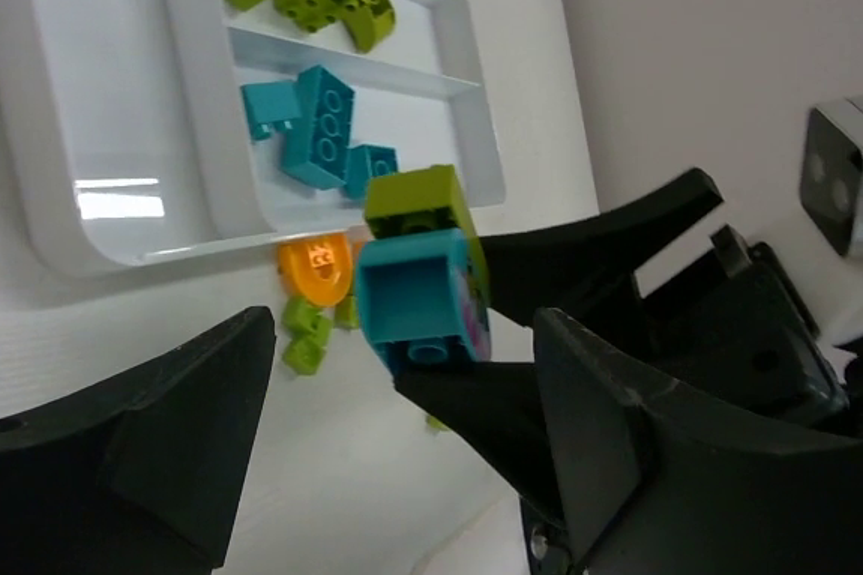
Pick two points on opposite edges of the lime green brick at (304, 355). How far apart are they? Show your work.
Actual size ≈ 2.1 cm
Endpoints: (290, 342), (318, 367)
Apparent size = √((318 − 290)² + (367 − 342)²) = 38 px
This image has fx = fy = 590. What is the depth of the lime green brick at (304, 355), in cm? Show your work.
Distance = focal length × actual size / apparent size = 590 × 2.1 / 38 = 32.6 cm
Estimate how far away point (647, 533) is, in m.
0.076
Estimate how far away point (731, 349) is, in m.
0.172
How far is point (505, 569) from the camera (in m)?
0.459
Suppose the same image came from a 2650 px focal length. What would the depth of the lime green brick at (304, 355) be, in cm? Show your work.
Distance = focal length × actual size / apparent size = 2650 × 2.1 / 38 = 146.4 cm
